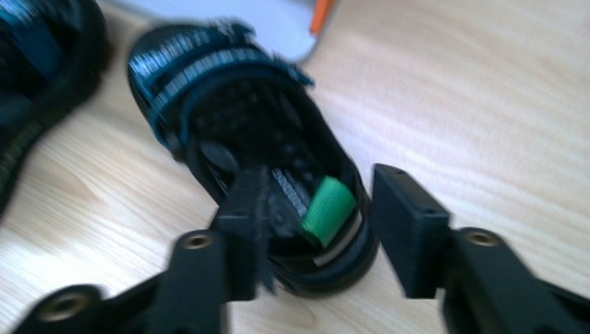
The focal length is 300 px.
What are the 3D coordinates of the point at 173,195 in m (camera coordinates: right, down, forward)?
(-0.076, 0.018, 0.191)

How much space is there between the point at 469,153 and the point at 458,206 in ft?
0.127

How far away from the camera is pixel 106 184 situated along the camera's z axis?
0.633 feet

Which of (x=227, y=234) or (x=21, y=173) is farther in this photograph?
(x=21, y=173)

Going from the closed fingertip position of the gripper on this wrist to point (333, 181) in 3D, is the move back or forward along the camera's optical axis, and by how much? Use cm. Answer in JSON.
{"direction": "forward", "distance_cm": 3.6}

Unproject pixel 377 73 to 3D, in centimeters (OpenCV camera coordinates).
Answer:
(6.2, -7.0, 22.2)

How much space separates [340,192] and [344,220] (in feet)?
0.045

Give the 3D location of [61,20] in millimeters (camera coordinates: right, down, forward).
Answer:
(-148, -94, 191)

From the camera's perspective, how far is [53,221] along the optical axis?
0.185 m

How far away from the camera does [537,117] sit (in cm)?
21.3

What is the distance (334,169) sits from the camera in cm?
15.1

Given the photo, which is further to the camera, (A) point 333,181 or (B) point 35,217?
(B) point 35,217

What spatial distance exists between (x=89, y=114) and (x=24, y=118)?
3.4cm

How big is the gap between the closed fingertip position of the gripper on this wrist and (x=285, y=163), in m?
0.043

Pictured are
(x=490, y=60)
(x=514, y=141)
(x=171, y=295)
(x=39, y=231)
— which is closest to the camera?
(x=171, y=295)

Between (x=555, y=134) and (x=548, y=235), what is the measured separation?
0.240 feet

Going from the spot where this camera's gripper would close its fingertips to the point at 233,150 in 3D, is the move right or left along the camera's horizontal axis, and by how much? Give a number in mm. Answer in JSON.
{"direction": "left", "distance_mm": 40}

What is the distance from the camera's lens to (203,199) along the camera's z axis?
19.1 centimetres

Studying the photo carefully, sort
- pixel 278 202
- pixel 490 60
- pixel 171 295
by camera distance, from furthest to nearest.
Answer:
pixel 490 60 > pixel 278 202 > pixel 171 295

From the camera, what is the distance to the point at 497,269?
0.059 meters

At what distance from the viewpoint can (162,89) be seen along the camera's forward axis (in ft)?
0.526

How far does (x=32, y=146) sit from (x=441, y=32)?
1.000 feet

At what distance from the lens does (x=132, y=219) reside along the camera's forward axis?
186 millimetres

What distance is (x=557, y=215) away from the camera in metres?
0.192

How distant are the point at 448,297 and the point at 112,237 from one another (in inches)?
7.30

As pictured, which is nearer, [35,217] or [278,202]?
[278,202]

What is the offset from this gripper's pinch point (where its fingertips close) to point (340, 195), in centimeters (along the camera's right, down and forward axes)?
(1.3, 0.5, 3.4)
